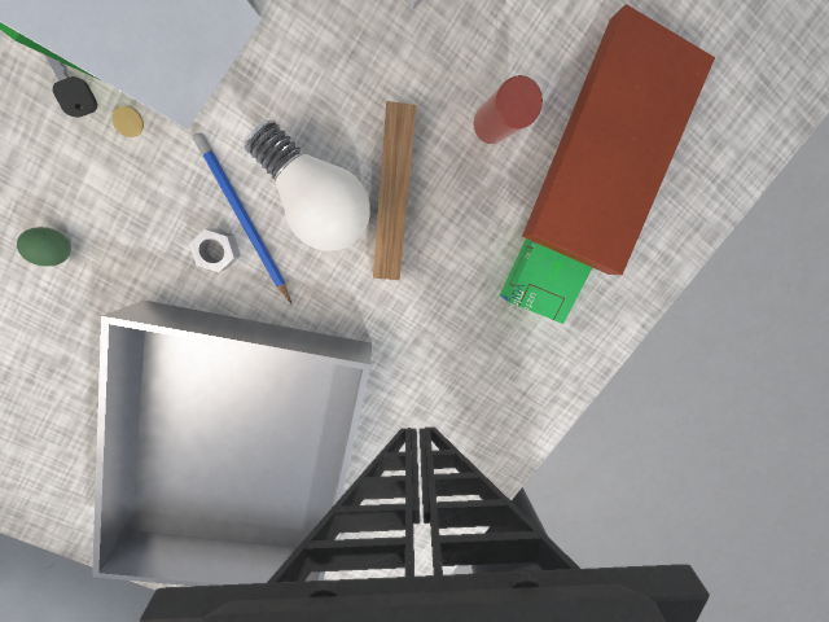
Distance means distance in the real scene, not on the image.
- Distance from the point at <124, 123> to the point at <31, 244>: 3.7 inches
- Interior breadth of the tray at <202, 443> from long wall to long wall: 6.3 inches
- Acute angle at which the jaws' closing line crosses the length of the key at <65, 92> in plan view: 73 deg
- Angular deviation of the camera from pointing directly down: 16 deg
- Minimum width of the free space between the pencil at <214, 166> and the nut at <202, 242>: 0.4 inches
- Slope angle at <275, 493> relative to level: 0 deg
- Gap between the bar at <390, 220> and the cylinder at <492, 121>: 1.6 inches
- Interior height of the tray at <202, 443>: 1.5 inches
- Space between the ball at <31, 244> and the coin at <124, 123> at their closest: 3.0 inches
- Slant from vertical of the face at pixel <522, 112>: 90 deg
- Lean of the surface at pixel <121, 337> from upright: 0 deg
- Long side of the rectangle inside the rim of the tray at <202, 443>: 7.7 inches
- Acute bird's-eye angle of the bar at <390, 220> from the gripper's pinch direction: 82 deg
